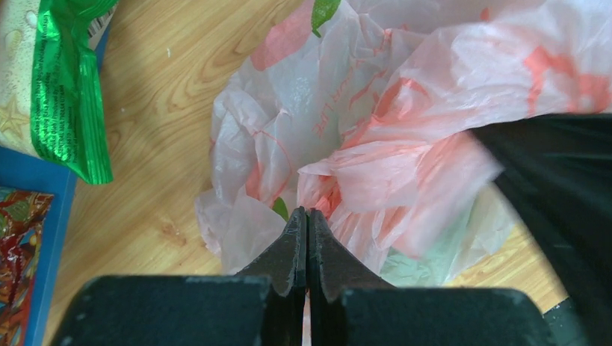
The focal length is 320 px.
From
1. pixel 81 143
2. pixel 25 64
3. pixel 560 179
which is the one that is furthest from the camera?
pixel 81 143

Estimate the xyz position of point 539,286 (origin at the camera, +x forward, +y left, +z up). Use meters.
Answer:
(0.305, -0.227, -0.111)

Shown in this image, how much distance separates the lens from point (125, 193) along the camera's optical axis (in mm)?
292

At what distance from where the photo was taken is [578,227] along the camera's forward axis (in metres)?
0.10

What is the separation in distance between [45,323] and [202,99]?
0.848 feet

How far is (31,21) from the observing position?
0.591 feet

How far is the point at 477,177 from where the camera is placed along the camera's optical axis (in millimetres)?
133

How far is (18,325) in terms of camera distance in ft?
0.89

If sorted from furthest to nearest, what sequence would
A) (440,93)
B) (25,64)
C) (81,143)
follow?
(81,143), (25,64), (440,93)

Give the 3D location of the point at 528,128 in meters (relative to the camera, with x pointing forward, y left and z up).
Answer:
(0.129, -0.091, 0.018)

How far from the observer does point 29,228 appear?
26.0 cm

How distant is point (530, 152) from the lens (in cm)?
11.9

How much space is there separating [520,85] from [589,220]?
0.06 m

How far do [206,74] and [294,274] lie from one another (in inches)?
9.74

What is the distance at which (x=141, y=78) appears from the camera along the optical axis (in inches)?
11.11

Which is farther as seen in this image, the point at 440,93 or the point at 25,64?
the point at 25,64

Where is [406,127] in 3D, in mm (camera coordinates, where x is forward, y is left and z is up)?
(133, -41, 19)

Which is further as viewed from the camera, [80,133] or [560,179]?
[80,133]

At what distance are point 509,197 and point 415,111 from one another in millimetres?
50

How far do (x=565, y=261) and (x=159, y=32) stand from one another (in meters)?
0.31

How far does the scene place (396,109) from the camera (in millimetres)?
133

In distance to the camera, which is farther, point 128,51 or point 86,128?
point 128,51

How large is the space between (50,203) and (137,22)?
0.558 feet
